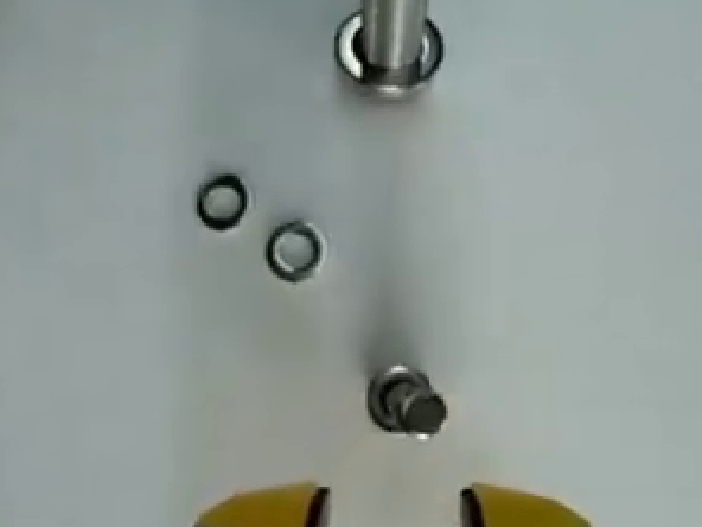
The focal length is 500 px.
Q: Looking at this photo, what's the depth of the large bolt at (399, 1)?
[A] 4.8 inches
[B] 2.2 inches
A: A
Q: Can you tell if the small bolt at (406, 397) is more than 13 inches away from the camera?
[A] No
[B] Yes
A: A
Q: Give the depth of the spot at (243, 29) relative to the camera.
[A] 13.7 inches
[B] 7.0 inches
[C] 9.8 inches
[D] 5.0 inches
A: B
